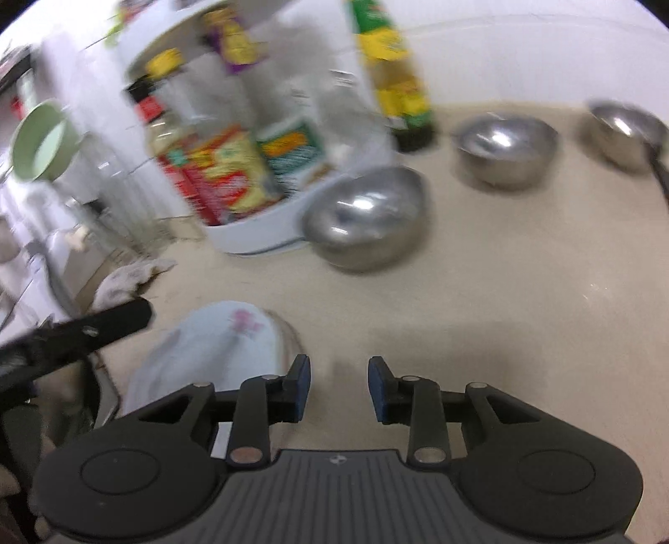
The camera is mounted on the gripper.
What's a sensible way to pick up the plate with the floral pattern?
Grip it gently by the rim.

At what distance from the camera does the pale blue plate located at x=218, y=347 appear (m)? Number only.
0.20

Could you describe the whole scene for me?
A black gripper is held over a beige counter against a white tiled wall. Metal bowls and a plate with a pink floral pattern sit on the counter, and a white corner rack holds bottles and colorful packets. Some utensils hang off to the left.

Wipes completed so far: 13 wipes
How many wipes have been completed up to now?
13 wipes

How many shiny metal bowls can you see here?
There are three shiny metal bowls.

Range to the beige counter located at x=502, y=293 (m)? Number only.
0.20

